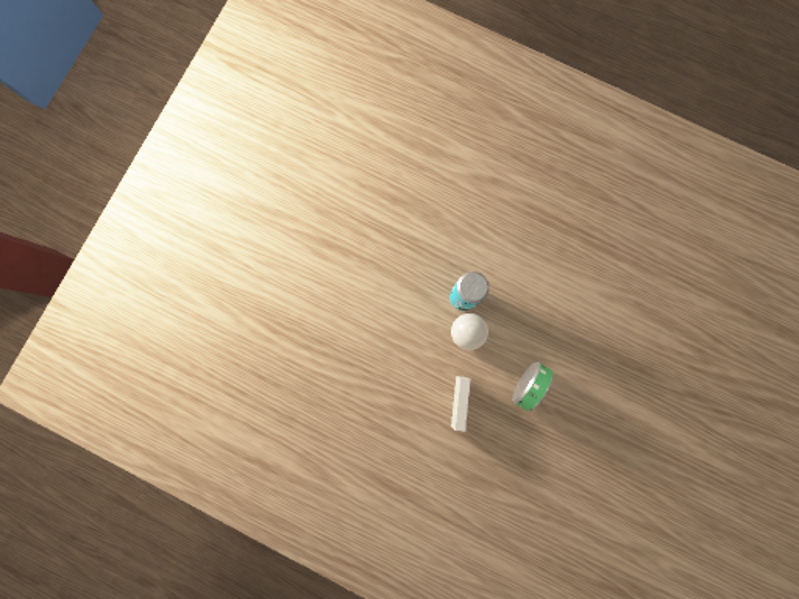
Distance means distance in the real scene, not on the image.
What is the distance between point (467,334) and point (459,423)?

Roughly 6.1 inches.

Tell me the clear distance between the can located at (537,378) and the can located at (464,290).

Roughly 5.8 inches.

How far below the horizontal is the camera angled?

Roughly 83°.

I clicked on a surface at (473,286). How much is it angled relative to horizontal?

Roughly 0°.

